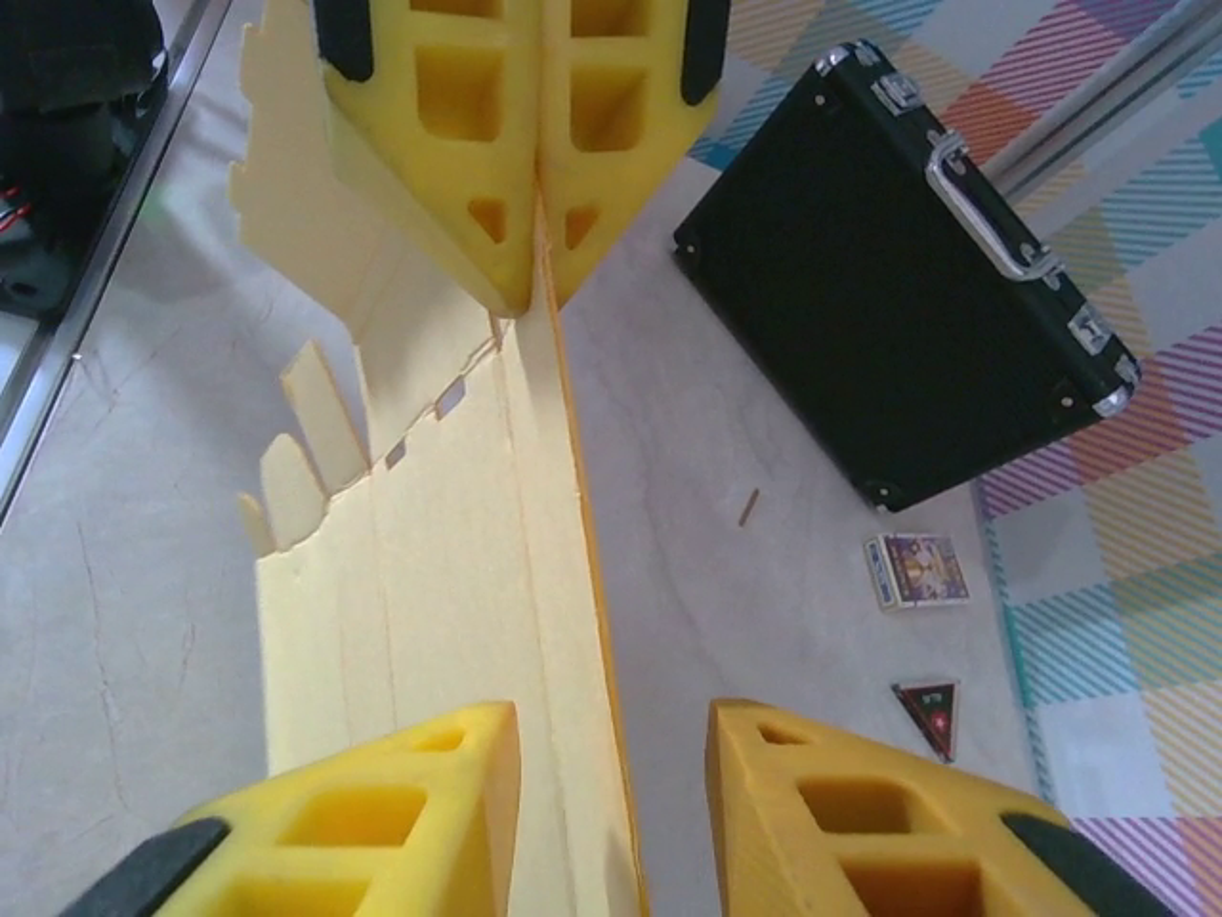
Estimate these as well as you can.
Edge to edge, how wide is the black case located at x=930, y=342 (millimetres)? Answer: 287 mm
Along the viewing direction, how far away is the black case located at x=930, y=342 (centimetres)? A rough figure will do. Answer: 51 cm
